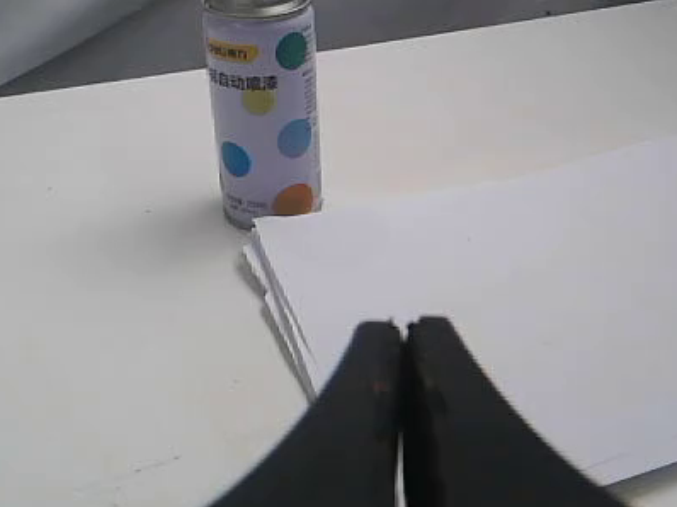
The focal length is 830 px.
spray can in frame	yes
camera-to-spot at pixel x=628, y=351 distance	0.385 m
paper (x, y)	x=604, y=296
